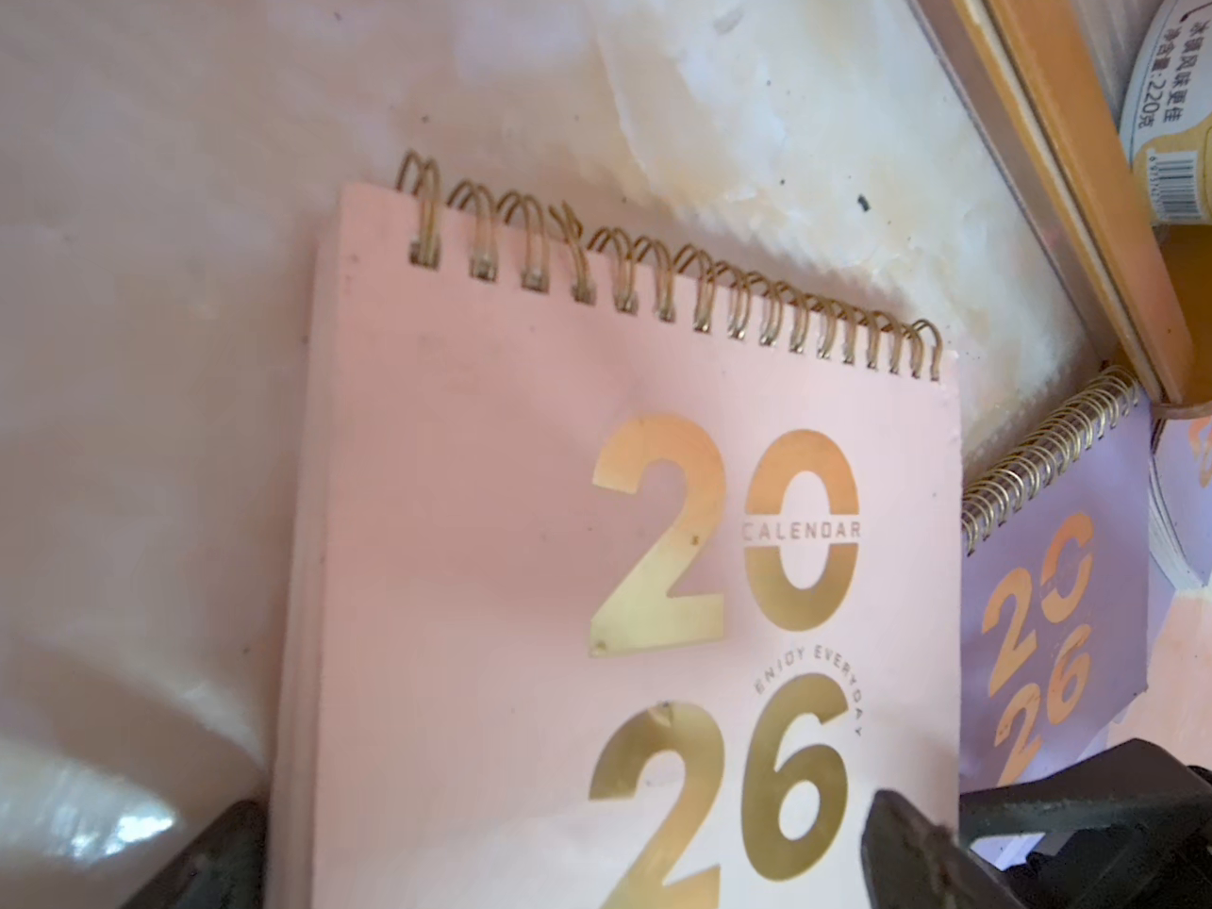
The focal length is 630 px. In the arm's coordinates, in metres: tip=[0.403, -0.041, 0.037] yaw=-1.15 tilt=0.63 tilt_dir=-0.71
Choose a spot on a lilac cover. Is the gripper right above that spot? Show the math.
Lilac cover: pixel (1099, 487)
Going straight down, the gripper lands at: (506, 763)
Offset right in the image ≈ 0.212 m
Offset up in the image ≈ 0.019 m
Image right, in the arm's axes = (cos(yaw), sin(yaw)) = (cos(-1.15), sin(-1.15)) = (0.408, -0.913)
Image up, in the arm's axes = (-sin(yaw), cos(yaw)) = (0.913, 0.408)
Move = offset right × image right + offset up × image up = 0.212 × (0.408, -0.913) + 0.019 × (0.913, 0.408) = (0.104, -0.186) m
Goal = tip + move = (0.403, -0.041) + (0.104, -0.186) = (0.507, -0.227) m
Length of the move = √(0.104² + (-0.186)²) = 0.213 m
Lined up (within 0.02 m)? 0.213 ≥ 0.02, so no
